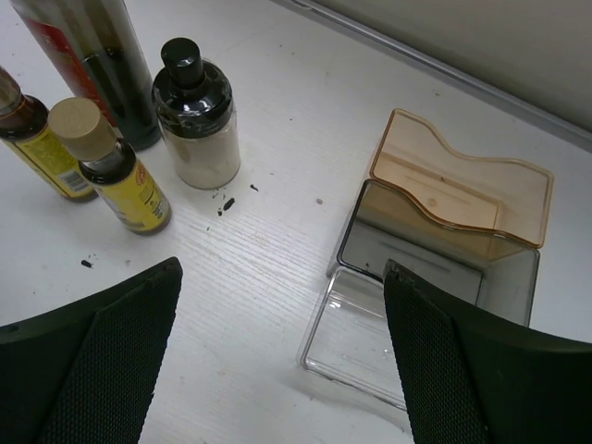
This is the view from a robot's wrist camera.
- remaining end effector advance to the tall black-capped bottle @ (191, 92)?
- approximately 150 millimetres
- Align with the tall black-capped bottle @ (191, 92): left or right?
- left
